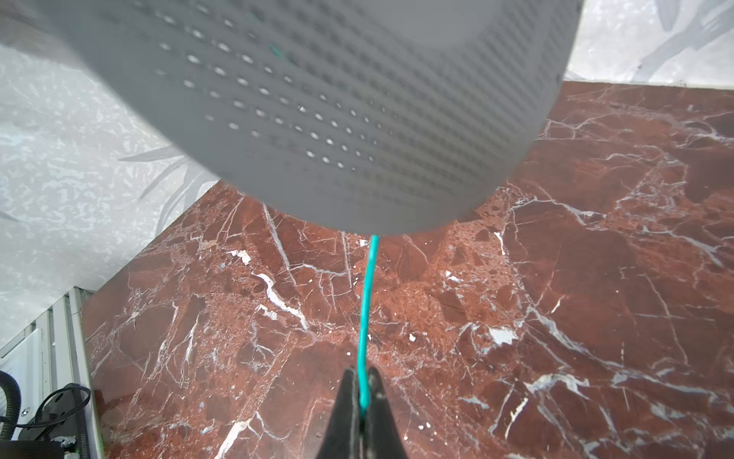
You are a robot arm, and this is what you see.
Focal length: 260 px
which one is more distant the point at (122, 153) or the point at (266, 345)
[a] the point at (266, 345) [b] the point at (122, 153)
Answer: b
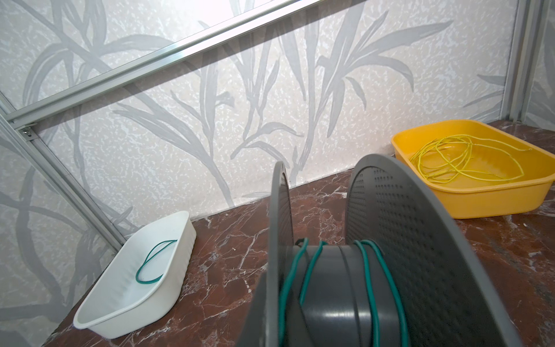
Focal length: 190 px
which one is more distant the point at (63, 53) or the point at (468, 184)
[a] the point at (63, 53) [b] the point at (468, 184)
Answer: a
